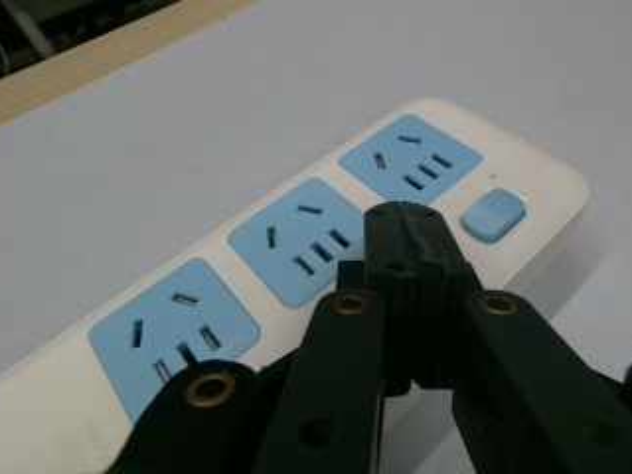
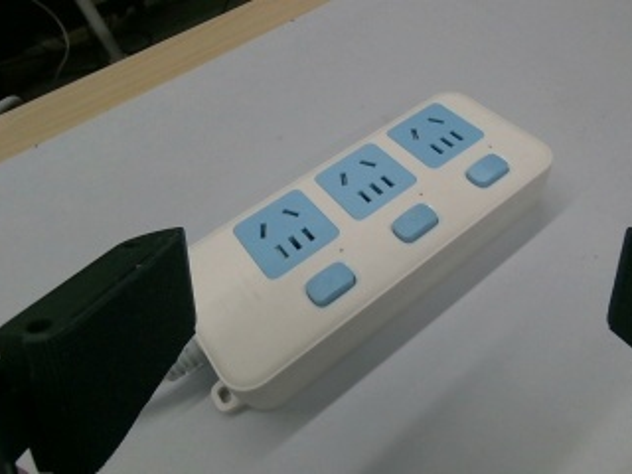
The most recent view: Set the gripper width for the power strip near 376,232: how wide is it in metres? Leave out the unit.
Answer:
0.072
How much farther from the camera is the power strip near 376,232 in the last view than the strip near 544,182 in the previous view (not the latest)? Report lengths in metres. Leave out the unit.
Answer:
0.046
